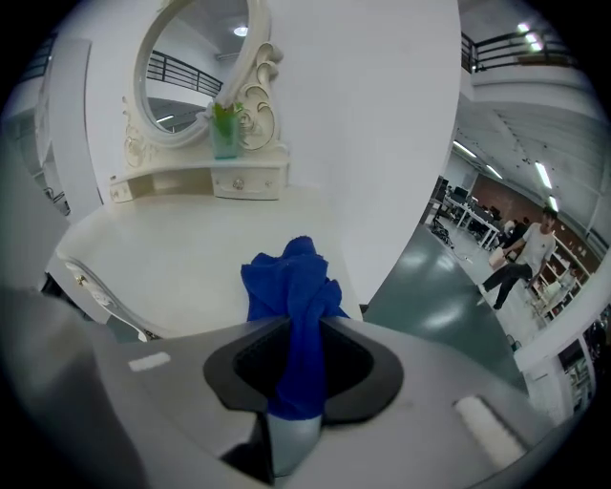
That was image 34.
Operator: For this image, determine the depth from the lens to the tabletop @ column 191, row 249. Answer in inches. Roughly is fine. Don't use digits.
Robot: Seven inches
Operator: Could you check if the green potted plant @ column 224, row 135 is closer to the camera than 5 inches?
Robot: No
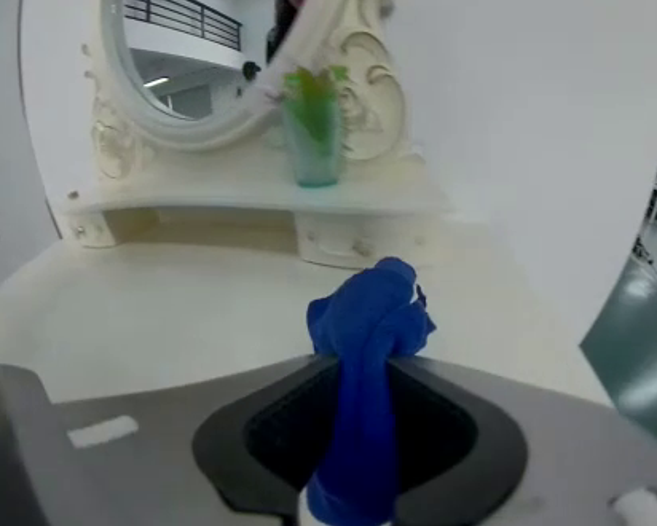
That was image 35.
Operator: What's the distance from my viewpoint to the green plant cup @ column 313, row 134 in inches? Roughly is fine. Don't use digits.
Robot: Ten inches
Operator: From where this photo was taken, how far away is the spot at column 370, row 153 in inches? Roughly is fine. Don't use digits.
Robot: Thirteen inches
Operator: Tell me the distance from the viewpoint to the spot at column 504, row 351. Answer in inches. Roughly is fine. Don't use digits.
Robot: Seven inches
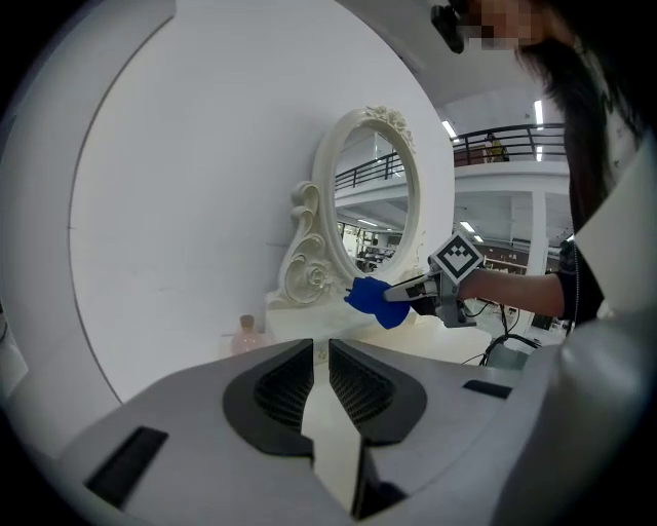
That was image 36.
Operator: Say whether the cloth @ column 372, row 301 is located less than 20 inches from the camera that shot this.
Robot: Yes
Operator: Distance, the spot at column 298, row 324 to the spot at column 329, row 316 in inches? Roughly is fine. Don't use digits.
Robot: Four inches
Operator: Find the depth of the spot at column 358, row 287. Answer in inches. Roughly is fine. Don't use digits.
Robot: Thirteen inches
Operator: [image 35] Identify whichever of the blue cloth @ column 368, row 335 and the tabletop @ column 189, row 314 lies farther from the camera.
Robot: The tabletop
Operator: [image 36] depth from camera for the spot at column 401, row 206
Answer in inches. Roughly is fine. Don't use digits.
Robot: Twenty-five inches
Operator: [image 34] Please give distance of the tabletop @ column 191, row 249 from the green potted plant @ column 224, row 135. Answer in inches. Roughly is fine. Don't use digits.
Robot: Eleven inches
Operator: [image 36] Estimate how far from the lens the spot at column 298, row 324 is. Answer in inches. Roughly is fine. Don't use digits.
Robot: Thirteen inches
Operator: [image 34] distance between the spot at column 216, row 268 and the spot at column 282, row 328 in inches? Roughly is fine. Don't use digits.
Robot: Five inches
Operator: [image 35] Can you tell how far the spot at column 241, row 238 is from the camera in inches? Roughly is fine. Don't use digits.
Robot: Fifteen inches
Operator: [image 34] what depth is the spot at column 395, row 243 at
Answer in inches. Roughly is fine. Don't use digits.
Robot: Twenty-two inches
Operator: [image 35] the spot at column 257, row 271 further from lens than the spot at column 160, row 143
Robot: No
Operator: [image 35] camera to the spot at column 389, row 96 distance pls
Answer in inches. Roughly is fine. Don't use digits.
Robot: Eleven inches
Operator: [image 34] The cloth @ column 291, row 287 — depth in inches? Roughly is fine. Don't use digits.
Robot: Four inches
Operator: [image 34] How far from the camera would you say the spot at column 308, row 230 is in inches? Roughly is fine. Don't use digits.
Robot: Ten inches
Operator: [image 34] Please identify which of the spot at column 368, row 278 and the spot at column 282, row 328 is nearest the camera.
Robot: The spot at column 282, row 328
